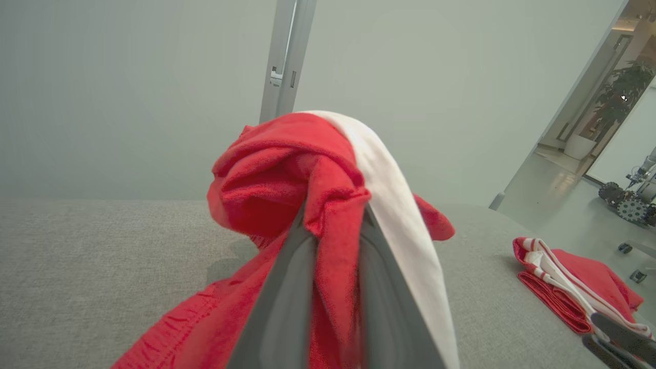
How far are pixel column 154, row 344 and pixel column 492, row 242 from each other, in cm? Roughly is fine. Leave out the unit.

44

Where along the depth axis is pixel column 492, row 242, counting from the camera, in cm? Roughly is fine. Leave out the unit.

39

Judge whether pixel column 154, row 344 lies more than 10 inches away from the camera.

no

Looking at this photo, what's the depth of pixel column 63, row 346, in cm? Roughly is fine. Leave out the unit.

13

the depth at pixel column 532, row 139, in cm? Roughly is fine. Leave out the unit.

91

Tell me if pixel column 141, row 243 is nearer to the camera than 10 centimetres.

no

